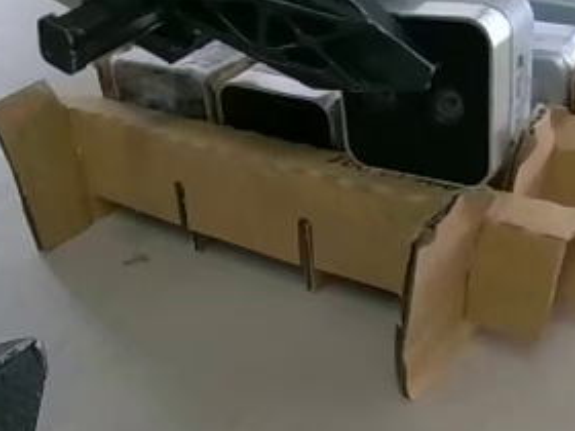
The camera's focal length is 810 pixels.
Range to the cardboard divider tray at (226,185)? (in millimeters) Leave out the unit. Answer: 239
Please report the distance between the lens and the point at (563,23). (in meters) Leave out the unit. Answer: 0.277
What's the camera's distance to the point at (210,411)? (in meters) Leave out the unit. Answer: 0.190
